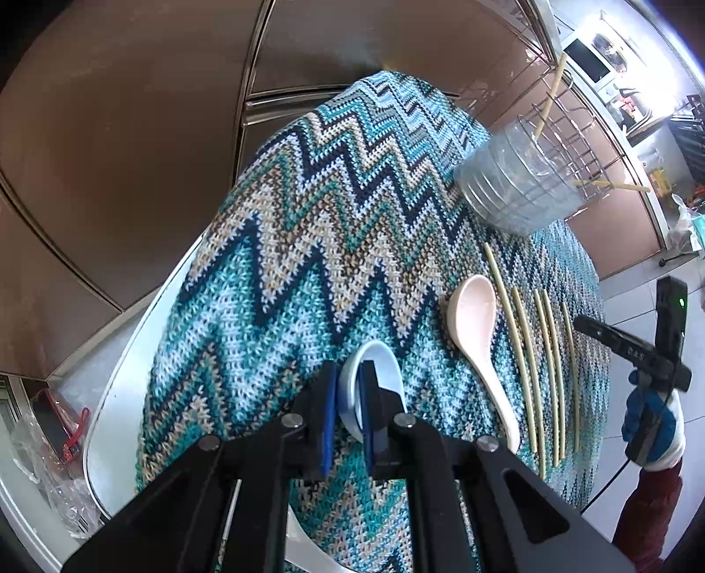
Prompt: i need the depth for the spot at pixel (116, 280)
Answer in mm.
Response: ~299mm

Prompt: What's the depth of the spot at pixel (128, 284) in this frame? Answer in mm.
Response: ~334mm

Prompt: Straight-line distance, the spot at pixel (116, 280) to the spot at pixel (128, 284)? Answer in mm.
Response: ~36mm

